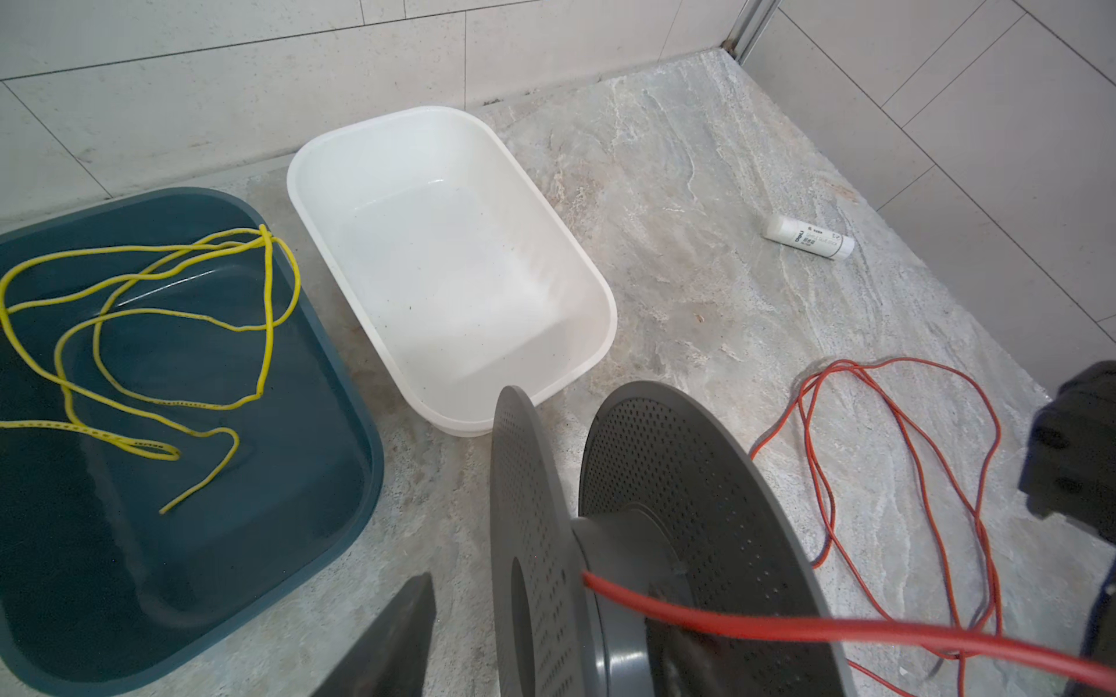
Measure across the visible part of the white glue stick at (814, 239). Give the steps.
Actual span ≈ 10.2 cm
Endpoints: (764, 224), (852, 251)
Span in pixels = √((852 − 764)² + (251 − 224)²) = 92 px
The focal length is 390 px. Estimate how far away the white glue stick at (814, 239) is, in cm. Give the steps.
Distance from the camera = focal length × actual span ÷ span in pixels = 390 × 10.2 ÷ 92 = 43.2 cm
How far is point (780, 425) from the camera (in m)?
0.35
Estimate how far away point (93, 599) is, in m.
0.20
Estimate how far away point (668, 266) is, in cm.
39.7
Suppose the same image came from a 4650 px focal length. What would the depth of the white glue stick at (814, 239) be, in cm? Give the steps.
Distance from the camera = focal length × actual span ÷ span in pixels = 4650 × 10.2 ÷ 92 = 515.5 cm
